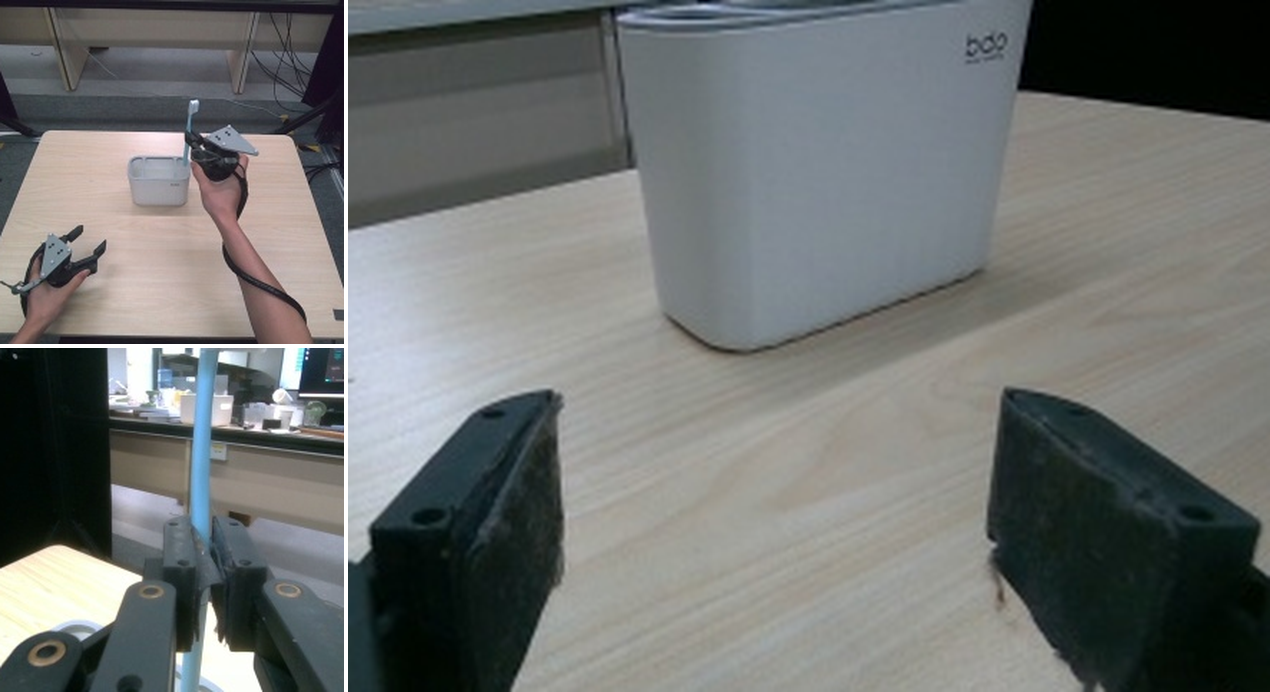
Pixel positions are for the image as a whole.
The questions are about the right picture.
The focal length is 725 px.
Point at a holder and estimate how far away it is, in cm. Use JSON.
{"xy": [829, 151], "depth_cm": 23.9}
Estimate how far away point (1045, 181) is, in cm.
42.5
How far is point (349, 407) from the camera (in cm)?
25.4
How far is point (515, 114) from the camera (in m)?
1.445
